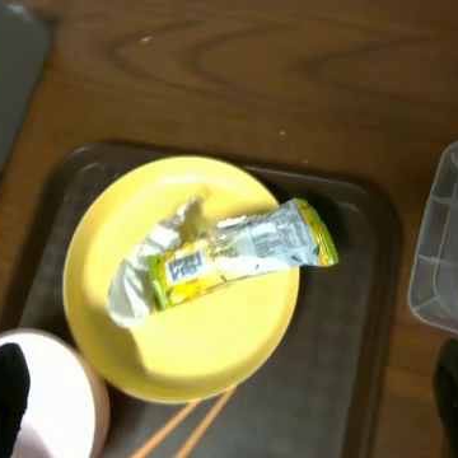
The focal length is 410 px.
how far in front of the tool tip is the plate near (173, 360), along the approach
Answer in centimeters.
17.2 centimeters
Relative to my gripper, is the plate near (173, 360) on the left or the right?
left
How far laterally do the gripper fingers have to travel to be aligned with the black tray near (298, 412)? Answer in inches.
right 2.1 inches
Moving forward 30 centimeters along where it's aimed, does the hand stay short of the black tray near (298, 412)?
no
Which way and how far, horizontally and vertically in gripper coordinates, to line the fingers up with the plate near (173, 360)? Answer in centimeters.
left 3.8 centimeters, down 15.2 centimeters
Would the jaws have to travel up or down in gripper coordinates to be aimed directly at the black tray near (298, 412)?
down
